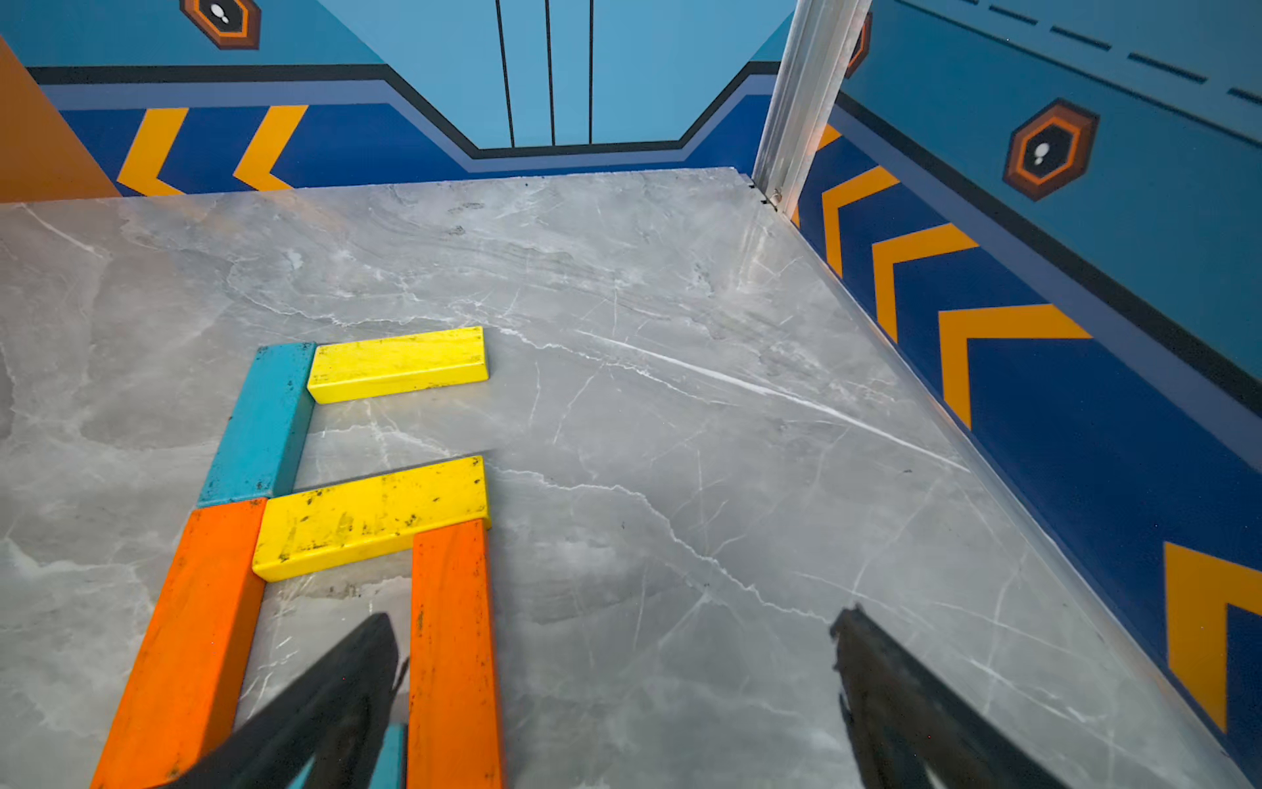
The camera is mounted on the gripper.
(1) Ignore everything else; how wide is the building blocks located at 374,519?
Solution: About 3.3 centimeters.
